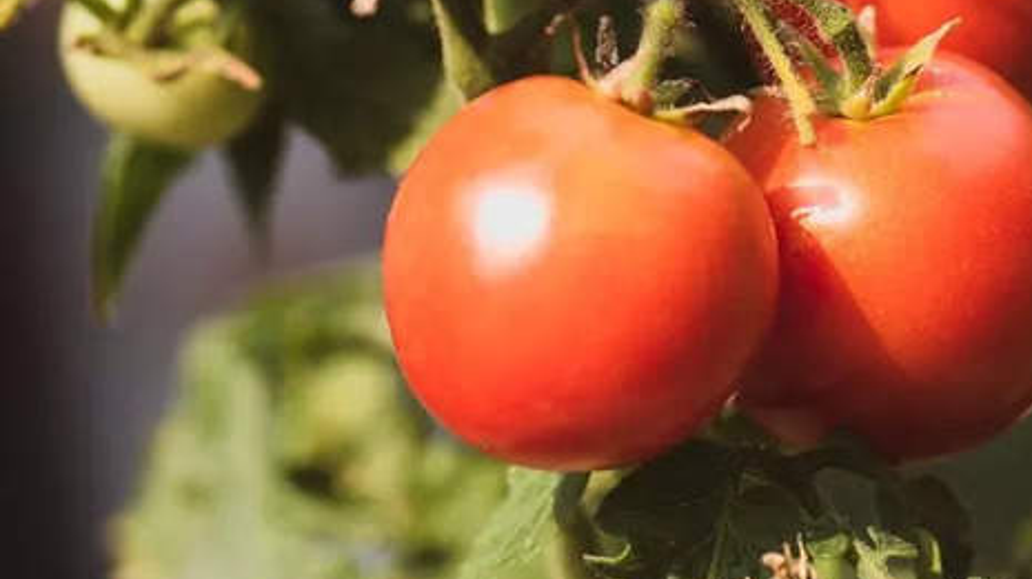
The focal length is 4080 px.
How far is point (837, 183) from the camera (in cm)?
46.4
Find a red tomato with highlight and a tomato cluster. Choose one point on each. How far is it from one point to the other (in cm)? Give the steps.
Red tomato with highlight: at (915, 267), depth: about 46.0 cm
Tomato cluster: at (775, 214), depth: about 46.8 cm
Gap in the image plane: about 1.7 cm
Depth gap = 46.8 - 46.0 = 0.8 cm
Straight-line distance = sqrt(gap in the image plane^2 + depth gap^2) = sqrt(1.7^2 + 0.8^2) = 1.9 cm
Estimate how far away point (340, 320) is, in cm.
74.5
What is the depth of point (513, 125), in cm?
45.2
